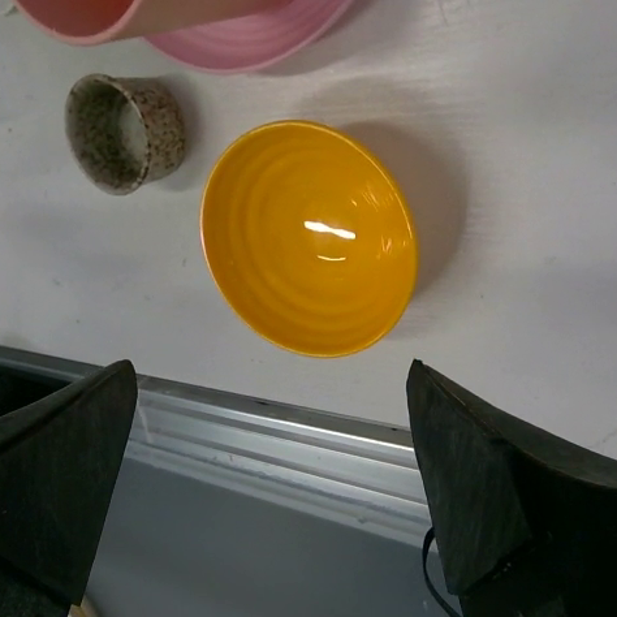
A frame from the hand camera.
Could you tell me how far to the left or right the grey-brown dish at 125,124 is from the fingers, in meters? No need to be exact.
0.11m to the left

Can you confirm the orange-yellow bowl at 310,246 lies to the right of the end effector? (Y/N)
Y

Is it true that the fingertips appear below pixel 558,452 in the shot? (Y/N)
N

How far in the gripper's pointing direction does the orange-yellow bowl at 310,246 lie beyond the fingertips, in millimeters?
144mm

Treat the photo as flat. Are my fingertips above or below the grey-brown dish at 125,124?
below

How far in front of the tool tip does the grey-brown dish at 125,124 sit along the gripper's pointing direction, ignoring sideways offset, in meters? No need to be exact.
0.24m

